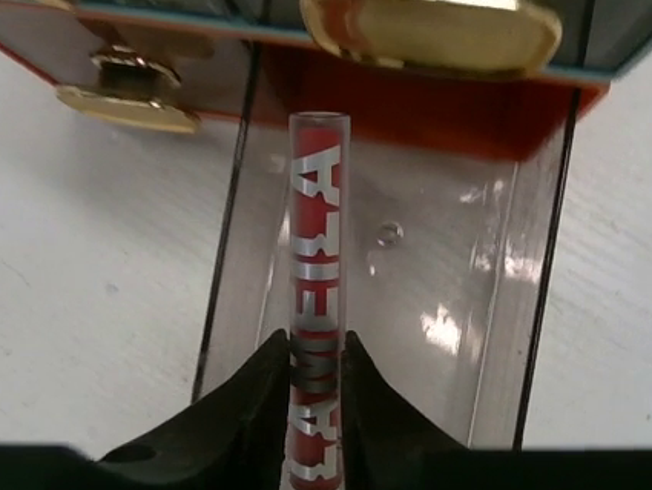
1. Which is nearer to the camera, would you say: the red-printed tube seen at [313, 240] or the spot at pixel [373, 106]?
red-printed tube seen at [313, 240]
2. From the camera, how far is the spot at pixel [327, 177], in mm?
130
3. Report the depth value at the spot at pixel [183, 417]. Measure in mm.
92
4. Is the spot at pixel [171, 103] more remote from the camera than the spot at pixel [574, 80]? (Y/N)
Y
